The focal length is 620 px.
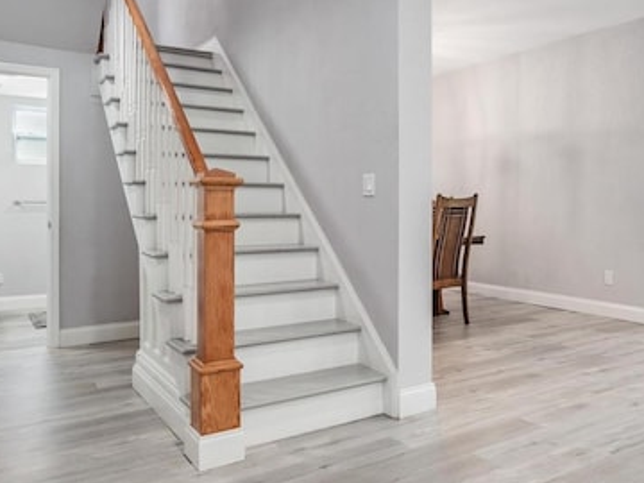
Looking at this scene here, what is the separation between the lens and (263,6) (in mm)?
4481

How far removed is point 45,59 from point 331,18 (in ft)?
7.81

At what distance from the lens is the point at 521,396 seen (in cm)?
318

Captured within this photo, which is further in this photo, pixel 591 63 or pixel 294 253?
pixel 591 63

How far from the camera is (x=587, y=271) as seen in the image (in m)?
5.49

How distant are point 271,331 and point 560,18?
12.4 feet

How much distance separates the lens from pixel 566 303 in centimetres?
569

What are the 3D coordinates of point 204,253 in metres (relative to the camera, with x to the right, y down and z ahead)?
(-0.44, 0.04, 2.51)

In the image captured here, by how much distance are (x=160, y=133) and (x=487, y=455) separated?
231 cm

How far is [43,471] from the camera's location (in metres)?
2.59

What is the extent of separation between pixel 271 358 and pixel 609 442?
5.18 feet

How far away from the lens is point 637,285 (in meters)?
5.01

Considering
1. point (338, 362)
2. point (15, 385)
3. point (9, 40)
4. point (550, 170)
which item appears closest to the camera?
point (338, 362)

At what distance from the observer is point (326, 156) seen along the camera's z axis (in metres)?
3.65

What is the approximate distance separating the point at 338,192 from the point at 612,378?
1923mm

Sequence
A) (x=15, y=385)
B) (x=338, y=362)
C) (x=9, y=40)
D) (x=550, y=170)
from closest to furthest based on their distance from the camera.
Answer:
(x=338, y=362)
(x=15, y=385)
(x=9, y=40)
(x=550, y=170)

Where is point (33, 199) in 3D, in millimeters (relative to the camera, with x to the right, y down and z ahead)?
(-3052, -464, 7224)

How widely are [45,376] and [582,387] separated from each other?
3.13 meters

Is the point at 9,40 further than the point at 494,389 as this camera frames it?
Yes

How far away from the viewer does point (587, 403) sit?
302 centimetres

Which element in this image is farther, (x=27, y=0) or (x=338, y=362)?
(x=27, y=0)

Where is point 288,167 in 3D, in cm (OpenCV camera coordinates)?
(-21, -50, 419)

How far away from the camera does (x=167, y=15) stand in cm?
669
